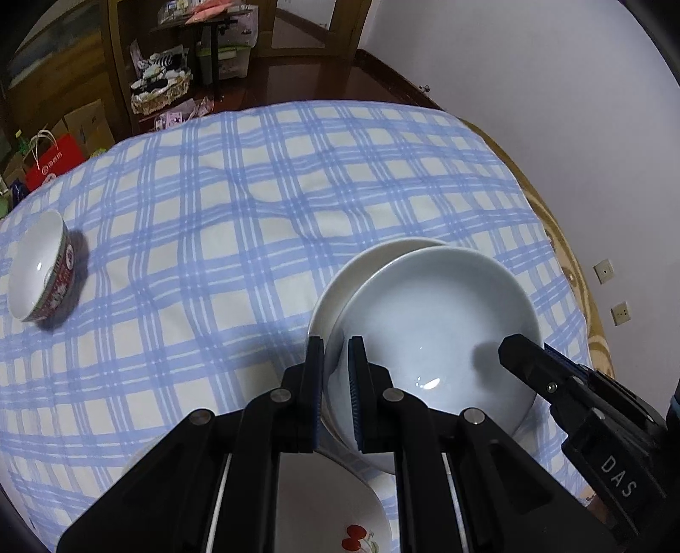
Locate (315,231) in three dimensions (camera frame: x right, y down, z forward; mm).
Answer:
(-18, -39, 220)

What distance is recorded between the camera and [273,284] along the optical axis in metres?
0.192

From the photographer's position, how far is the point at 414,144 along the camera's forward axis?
300 mm

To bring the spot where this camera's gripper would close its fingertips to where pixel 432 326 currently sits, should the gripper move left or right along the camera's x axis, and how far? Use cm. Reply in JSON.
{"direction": "right", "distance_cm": 5.9}

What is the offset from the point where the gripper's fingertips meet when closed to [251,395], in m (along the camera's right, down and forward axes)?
(-0.057, 0.046, 0.029)

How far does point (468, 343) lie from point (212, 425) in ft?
0.497

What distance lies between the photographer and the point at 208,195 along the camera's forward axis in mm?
217

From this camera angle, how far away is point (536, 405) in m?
0.184

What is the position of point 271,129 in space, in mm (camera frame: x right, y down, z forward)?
(-77, -174, 268)

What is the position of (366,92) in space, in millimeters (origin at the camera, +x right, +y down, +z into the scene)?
(184, -1107, 1285)

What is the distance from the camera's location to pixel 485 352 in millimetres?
146

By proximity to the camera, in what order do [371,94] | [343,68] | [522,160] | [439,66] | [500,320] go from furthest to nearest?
1. [343,68]
2. [371,94]
3. [439,66]
4. [522,160]
5. [500,320]

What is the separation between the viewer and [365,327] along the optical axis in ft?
0.422

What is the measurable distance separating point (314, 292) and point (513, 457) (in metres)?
0.167

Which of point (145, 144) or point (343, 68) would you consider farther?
point (343, 68)

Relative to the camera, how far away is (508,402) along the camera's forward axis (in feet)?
0.401

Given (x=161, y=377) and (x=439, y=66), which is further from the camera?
(x=439, y=66)

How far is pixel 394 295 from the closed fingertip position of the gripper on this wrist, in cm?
3.9

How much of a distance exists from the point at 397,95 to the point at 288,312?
172.9 centimetres

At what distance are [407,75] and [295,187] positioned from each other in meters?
1.627

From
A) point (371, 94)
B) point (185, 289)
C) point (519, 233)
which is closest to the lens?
point (185, 289)

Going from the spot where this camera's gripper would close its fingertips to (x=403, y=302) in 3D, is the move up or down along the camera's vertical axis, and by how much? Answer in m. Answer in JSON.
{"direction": "up", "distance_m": 0.021}

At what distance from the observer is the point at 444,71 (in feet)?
3.318

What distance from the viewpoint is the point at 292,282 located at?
195 mm

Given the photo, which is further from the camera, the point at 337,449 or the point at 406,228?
the point at 406,228

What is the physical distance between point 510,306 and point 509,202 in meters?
0.248

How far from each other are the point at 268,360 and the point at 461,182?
0.956ft
